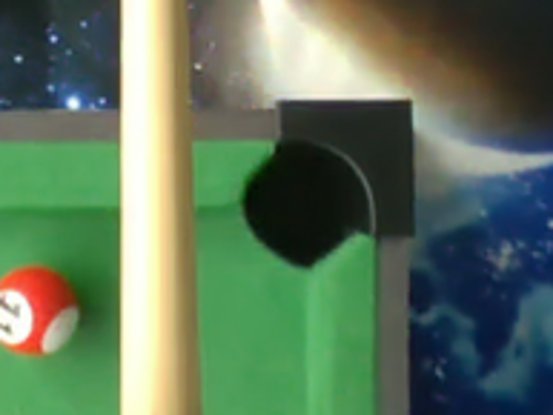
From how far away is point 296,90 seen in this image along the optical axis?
430mm

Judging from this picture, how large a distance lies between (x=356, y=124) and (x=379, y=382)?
0.231 feet

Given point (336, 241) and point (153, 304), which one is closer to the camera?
point (153, 304)

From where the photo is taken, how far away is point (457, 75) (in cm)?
43.0

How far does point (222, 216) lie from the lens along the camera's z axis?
1.227ft

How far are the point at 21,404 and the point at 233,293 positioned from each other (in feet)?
0.226

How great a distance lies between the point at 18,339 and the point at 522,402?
169 mm

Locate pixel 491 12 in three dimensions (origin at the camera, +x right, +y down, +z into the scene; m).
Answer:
(0.071, -0.064, 0.430)

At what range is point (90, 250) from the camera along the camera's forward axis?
1.225 feet

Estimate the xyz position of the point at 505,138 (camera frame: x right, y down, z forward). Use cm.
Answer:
(7.5, -2.3, 43.0)

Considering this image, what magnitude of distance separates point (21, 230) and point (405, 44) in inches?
5.64

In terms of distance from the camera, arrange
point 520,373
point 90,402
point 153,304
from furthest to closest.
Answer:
point 520,373, point 90,402, point 153,304

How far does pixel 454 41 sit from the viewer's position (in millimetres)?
430

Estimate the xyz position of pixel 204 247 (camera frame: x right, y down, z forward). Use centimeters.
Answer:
(-2.1, 1.2, 37.4)

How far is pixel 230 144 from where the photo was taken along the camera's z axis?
0.358 m

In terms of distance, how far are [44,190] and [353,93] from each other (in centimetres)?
11.9

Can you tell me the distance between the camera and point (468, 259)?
429 millimetres

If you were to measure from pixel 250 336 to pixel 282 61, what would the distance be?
103mm

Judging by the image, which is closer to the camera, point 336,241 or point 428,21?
point 336,241

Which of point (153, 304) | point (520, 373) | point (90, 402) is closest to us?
point (153, 304)

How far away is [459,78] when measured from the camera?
0.430m

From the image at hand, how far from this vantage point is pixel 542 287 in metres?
0.429
